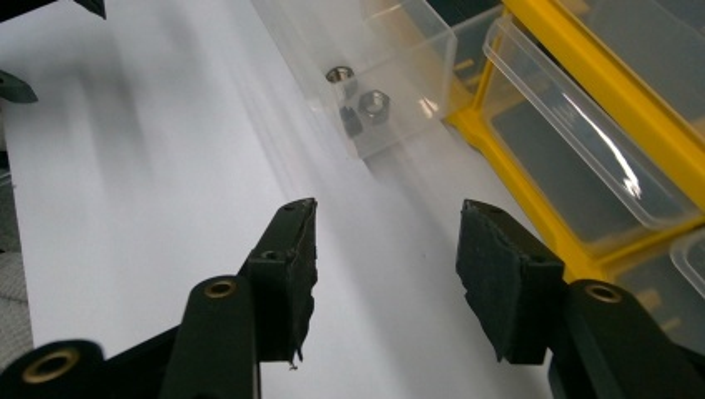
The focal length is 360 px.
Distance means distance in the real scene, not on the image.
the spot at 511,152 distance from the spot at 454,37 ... 8.8 centimetres.
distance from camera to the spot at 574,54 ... 14.6 centimetres.
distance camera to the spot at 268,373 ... 22.2 centimetres.
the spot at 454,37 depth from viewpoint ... 18.1 centimetres.
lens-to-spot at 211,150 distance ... 29.1 centimetres.
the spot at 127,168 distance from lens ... 29.4 centimetres.
